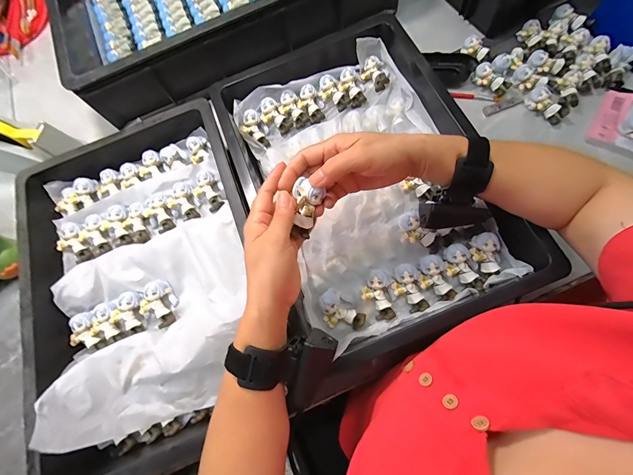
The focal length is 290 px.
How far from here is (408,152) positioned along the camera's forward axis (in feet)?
0.928

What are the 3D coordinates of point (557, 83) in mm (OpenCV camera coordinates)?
(375, -239, 447)

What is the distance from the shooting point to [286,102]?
477mm

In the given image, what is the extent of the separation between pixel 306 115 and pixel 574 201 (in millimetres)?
374

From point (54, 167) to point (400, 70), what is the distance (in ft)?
1.783

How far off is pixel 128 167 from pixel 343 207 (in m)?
0.340

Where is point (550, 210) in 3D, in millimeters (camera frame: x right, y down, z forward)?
(238, -28, 293)

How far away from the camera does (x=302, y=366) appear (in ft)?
0.928

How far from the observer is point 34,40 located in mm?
641

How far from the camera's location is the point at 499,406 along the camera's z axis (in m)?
0.202

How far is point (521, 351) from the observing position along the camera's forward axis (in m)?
0.211

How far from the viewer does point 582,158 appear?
28.5 cm

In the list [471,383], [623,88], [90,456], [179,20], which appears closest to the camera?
[471,383]

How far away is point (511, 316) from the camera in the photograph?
0.232 meters

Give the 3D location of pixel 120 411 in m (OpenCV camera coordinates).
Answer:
(-0.243, 0.215, 0.369)

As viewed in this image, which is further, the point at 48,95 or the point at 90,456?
the point at 48,95

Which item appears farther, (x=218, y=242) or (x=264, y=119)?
(x=264, y=119)

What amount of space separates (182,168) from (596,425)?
52.2 cm

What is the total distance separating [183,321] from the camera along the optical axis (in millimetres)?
397

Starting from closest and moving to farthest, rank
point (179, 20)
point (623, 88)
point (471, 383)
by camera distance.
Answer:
point (471, 383) < point (623, 88) < point (179, 20)

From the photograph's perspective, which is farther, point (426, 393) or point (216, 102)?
point (216, 102)

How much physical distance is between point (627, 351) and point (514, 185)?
0.177 meters

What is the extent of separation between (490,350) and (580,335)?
0.058 meters
